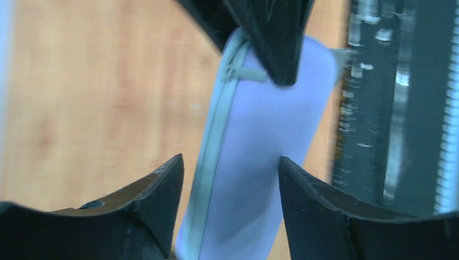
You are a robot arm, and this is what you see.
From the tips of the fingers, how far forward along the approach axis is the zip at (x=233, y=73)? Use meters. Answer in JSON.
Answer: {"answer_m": 0.022}
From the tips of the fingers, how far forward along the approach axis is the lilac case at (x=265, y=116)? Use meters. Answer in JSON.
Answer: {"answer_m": 0.009}
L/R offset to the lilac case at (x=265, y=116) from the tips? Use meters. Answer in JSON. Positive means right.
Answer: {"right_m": 0.019}
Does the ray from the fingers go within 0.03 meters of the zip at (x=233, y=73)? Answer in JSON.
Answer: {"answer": false}
